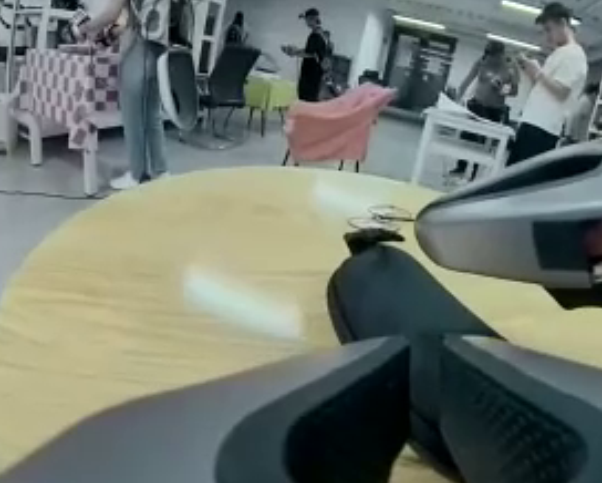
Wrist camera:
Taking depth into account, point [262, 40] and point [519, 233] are 5.91 meters apart.
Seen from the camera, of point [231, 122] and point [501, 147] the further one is point [231, 122].
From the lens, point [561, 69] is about 1.40 meters away.
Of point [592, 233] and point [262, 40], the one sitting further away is point [262, 40].
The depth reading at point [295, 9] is 4.61 meters.
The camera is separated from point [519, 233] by 0.10 meters.
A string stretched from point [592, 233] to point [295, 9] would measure 5.77 meters.
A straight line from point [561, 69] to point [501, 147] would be 0.64 meters long.
